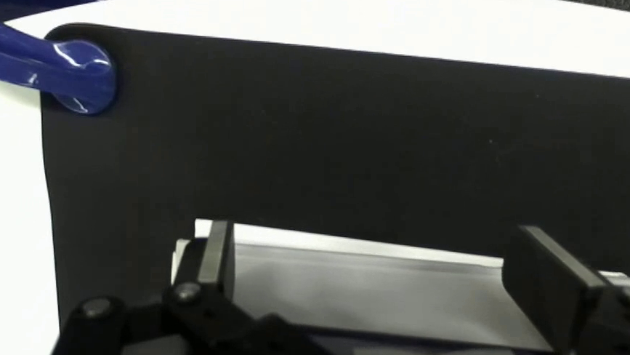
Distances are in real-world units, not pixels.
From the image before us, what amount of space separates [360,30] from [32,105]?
0.145m

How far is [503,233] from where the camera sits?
0.213 meters

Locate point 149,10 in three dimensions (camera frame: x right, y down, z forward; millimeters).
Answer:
(-66, -67, 193)

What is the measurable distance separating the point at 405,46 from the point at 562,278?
0.330 ft

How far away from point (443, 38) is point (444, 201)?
0.213 feet

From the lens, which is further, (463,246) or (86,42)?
(463,246)

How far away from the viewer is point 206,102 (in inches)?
7.97

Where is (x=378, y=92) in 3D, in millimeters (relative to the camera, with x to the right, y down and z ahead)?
(24, -33, 198)

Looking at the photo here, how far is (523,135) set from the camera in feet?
0.656

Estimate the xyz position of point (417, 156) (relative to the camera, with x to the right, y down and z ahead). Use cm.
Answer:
(4.1, -0.8, 20.5)

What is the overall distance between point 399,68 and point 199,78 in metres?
0.079

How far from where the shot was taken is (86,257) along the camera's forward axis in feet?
0.753

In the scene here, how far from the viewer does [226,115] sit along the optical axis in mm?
204

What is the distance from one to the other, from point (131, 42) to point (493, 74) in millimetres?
142

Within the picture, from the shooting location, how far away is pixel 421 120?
0.657ft

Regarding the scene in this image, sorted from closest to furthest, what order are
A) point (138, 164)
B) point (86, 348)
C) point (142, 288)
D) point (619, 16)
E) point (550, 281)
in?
point (86, 348), point (550, 281), point (619, 16), point (138, 164), point (142, 288)

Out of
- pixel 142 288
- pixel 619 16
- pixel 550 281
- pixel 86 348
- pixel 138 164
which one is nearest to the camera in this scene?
pixel 86 348

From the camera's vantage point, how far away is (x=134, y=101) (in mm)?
204

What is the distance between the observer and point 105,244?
0.744 ft

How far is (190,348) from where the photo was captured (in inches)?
4.10

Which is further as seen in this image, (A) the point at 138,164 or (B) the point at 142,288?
(B) the point at 142,288

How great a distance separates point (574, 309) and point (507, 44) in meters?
0.104

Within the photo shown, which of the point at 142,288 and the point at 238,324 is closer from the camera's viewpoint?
the point at 238,324
